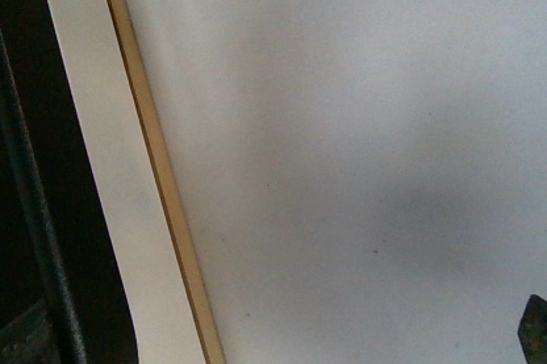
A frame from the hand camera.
Tell me how far the end effector's fingertips are from the black handle at (1, 146). In centimeters, please. No need to be exact. Answer in JSON.
Answer:
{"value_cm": 6}
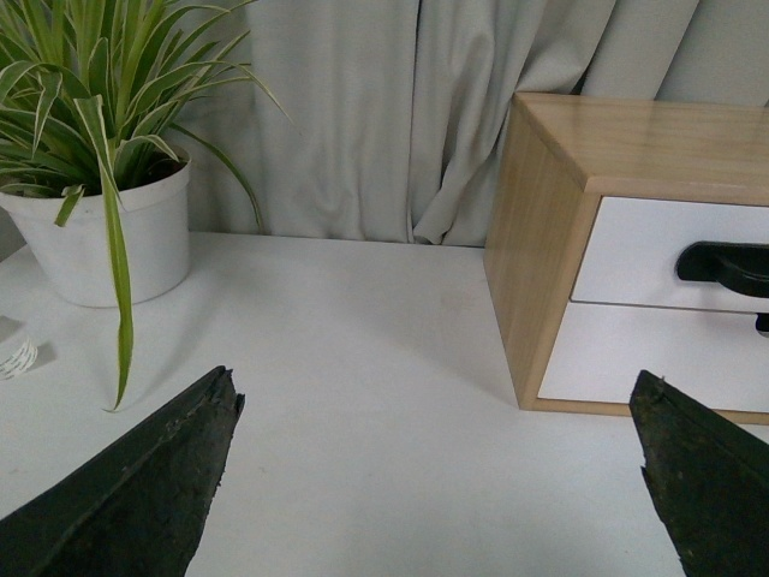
Tell me how far the end effector's fingertips are from the drawer at (631, 253). In centimeters, please. No need to be exact. Answer in JSON.
Answer:
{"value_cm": 26}
